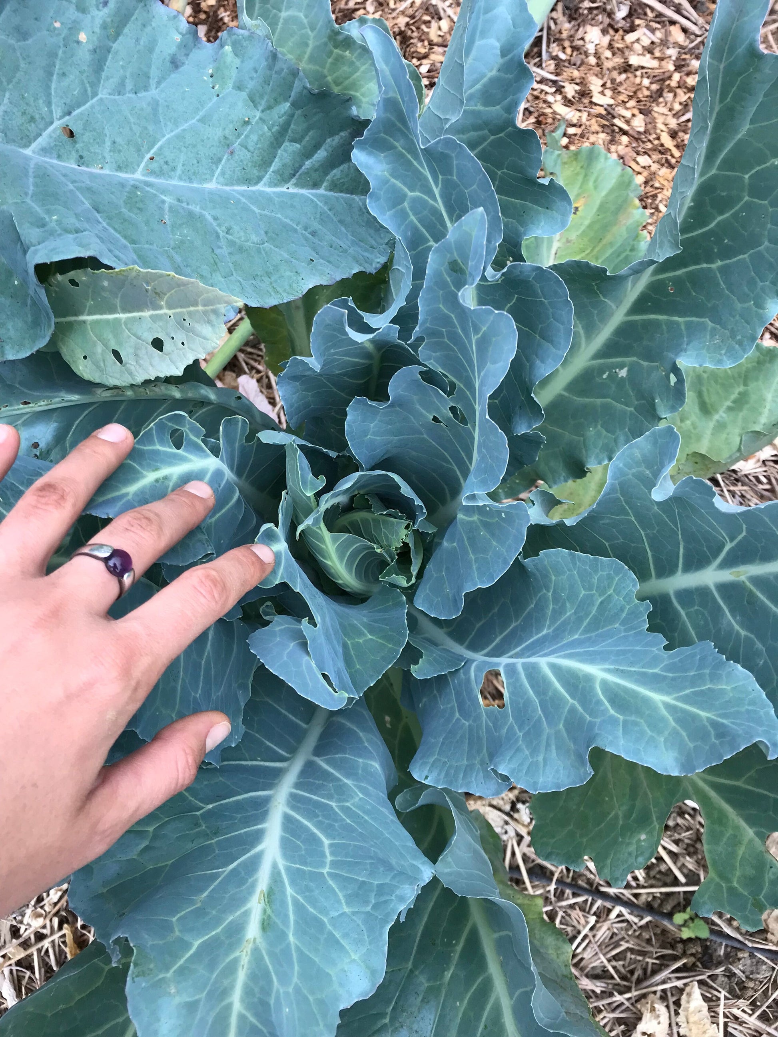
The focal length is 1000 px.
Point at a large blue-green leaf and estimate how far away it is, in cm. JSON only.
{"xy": [451, 424], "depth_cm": 41.4}
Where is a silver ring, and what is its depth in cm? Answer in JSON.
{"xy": [111, 562], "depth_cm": 35.2}
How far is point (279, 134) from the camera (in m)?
0.426
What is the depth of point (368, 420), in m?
0.418
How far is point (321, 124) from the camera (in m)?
0.430
